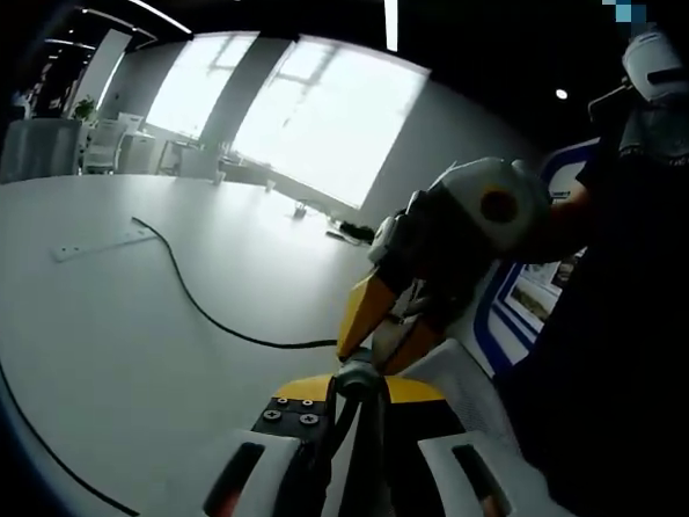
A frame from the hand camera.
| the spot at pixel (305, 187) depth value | 2.66m |
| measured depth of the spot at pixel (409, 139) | 2.32m |
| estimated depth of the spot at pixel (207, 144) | 2.81m |
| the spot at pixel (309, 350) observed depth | 0.42m |
